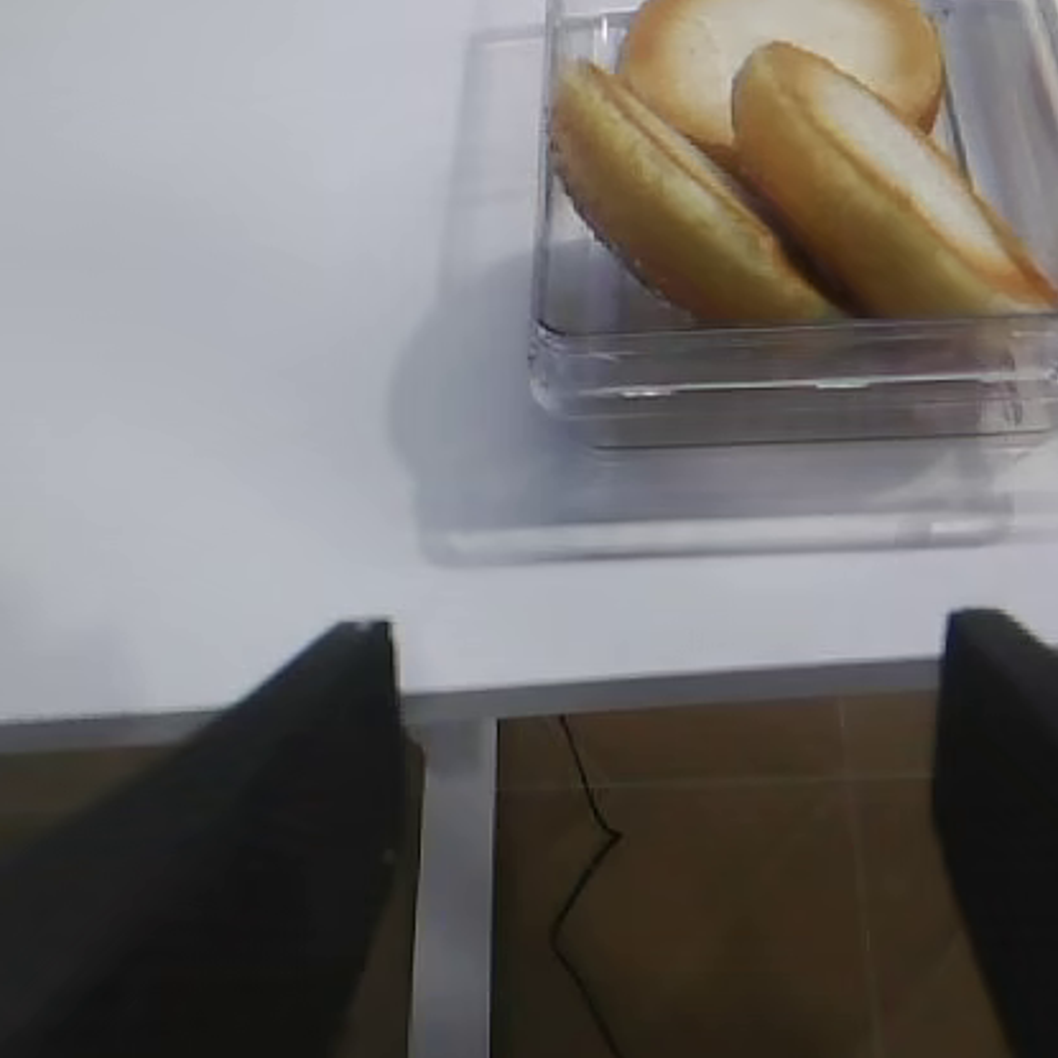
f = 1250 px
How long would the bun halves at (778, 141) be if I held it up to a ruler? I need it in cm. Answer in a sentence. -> Taking its longest dimension, the bun halves at (778, 141) measures about 8.0 centimeters.
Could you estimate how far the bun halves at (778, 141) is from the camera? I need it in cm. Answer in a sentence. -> Relative to the camera, the bun halves at (778, 141) sits at a depth of 28.7 centimeters.
